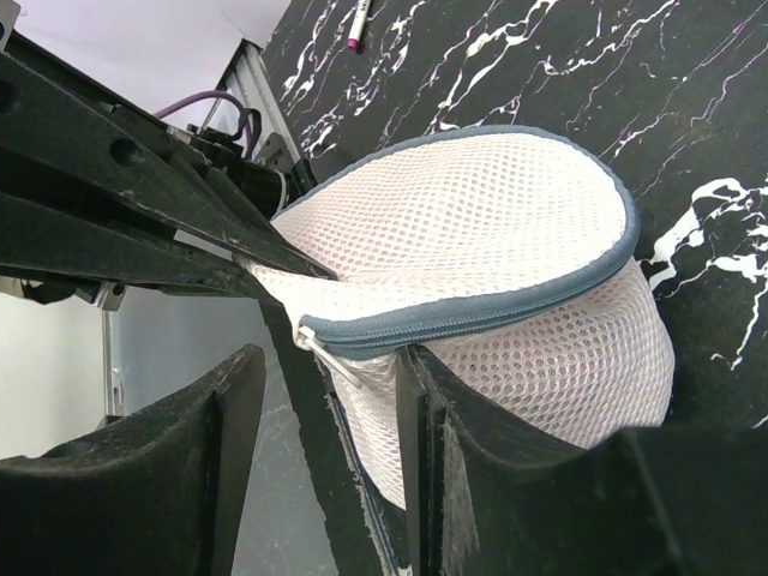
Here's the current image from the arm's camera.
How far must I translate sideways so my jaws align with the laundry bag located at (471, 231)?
right 4.9 cm

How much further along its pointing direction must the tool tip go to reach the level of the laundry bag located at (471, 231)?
5.2 cm

